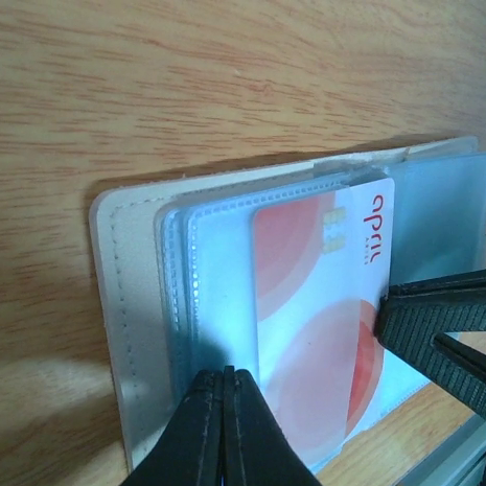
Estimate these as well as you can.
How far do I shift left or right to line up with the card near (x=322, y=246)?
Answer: 25 mm right
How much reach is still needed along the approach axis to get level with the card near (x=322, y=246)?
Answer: 24 mm
